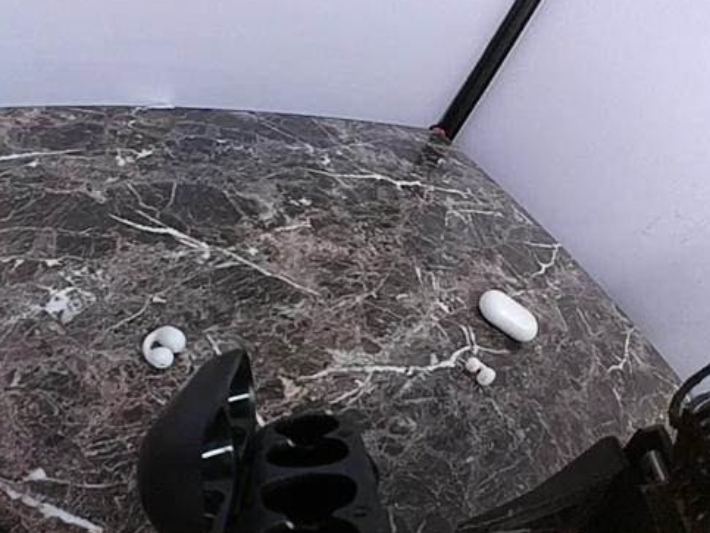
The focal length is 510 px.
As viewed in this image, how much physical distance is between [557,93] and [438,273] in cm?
50.1

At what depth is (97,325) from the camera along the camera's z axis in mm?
270

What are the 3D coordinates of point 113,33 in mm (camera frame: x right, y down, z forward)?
(-233, -234, 421)

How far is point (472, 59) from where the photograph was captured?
2.748 feet

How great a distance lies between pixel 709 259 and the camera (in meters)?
0.66

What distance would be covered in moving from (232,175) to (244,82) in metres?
0.19

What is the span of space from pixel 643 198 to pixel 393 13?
480 mm

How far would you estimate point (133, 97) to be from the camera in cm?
49.0

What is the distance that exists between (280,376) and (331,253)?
15.2cm

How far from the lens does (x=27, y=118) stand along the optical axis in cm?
37.3

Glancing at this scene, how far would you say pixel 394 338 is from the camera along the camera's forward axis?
0.39 meters

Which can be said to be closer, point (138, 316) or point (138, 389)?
point (138, 389)

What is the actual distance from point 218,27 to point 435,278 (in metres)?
0.35

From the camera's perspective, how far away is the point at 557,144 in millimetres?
811

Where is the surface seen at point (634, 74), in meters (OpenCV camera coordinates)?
(0.458, -0.308, 0.695)

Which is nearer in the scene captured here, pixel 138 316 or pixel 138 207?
pixel 138 316

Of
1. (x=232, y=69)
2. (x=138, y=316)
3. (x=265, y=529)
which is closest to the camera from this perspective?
(x=265, y=529)

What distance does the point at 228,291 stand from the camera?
13.53 inches

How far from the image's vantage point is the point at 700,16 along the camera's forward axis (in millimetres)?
597

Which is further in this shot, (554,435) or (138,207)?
(554,435)

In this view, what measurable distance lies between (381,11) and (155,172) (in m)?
0.41

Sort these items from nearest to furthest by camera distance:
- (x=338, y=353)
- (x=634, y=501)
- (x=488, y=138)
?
1. (x=634, y=501)
2. (x=338, y=353)
3. (x=488, y=138)

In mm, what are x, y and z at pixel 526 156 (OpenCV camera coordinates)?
(309, -195, 854)
